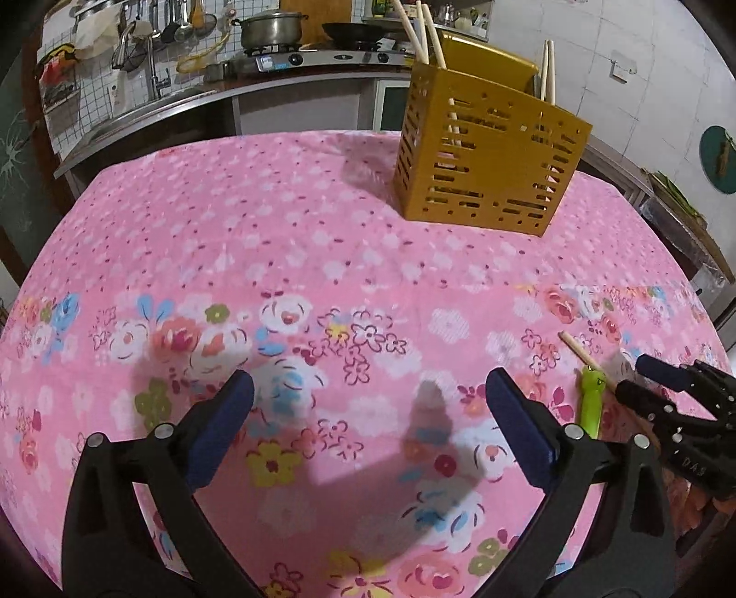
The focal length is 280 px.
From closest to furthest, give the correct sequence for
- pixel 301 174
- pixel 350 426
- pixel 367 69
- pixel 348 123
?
pixel 350 426
pixel 301 174
pixel 367 69
pixel 348 123

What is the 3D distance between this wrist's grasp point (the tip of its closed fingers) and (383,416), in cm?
2.7

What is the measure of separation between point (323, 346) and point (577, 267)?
24.5 centimetres

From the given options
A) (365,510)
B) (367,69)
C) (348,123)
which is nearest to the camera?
(365,510)

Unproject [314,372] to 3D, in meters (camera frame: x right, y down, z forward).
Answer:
(-0.027, 0.041, 0.141)

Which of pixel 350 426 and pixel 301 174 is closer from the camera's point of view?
pixel 350 426

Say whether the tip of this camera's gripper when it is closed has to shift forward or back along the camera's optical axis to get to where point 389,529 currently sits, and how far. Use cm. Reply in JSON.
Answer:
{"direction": "back", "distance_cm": 3.6}

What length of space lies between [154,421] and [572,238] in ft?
1.29

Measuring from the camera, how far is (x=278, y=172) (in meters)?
0.27

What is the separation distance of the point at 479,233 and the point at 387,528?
22.7 centimetres

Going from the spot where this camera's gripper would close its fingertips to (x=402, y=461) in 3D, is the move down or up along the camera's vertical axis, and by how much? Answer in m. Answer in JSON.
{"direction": "down", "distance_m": 0.044}

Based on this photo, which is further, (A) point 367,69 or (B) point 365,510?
(A) point 367,69

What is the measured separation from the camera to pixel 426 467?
0.12 meters

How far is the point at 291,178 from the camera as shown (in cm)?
25.7

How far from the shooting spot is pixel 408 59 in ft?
3.60

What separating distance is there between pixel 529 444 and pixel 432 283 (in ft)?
0.43

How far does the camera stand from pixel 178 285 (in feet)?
0.53

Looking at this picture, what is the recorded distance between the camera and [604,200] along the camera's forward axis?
1.209 feet

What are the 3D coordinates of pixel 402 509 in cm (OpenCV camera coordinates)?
(1.6, 9.8, 10.1)

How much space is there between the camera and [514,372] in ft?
0.49

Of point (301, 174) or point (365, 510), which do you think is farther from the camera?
point (301, 174)

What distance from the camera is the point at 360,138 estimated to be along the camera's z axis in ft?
1.10

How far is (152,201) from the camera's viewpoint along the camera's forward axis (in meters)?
0.22

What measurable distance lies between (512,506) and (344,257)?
0.19 metres

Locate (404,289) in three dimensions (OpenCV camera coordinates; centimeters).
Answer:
(2.3, -0.3, 18.2)

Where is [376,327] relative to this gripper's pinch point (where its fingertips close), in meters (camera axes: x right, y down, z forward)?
(0.005, -0.015, 0.032)

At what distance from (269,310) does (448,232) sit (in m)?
0.15
